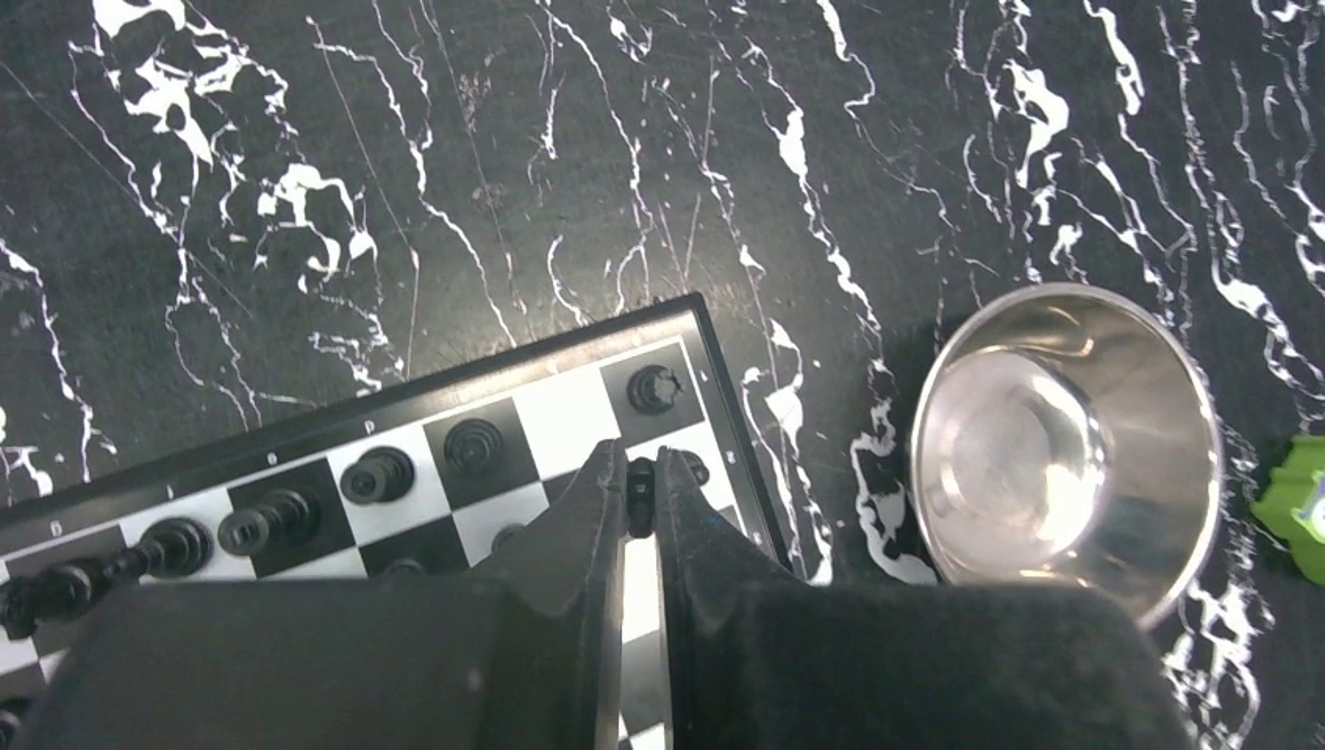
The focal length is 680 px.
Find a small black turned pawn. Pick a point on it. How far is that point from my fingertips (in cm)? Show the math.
Where the fingertips would meet: at (639, 462), depth ≈ 14.9 cm
Small black turned pawn: at (374, 480), depth ≈ 21.7 cm
Forward = object depth − fingertip depth = 21.7 − 14.9 = 6.8 cm
Right of the fingertips ≈ -8.6 cm
Down from the fingertips ≈ 1.4 cm
Total distance = √(forward² + right² + down²) = √(6.8² + (-8.6)² + 1.4²) = 11.1 cm
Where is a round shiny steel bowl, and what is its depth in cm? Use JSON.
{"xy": [1064, 436], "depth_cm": 29.8}
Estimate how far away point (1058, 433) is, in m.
0.298
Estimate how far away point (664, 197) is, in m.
0.268
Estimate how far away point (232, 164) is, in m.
0.236
